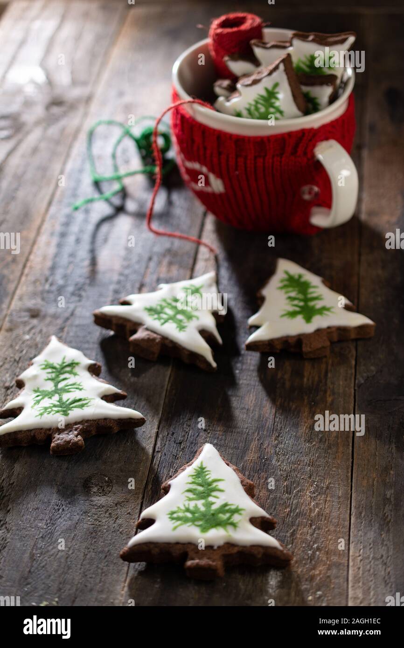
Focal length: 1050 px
**Is the breadth of the cookie with white frosting seen at (206,522) smaller than 8 cm?**
Yes

**Which lies at the greater depth: the cookie with white frosting seen at (206,522) or the green string seen at (142,151)?**
The green string

**The white ceramic mug seen at (262,130): how wide in cm?**
~11.9 cm

**How wide is the red twine ball seen at (232,38), so I know how far to open the claw in cm?**
~3.5 cm

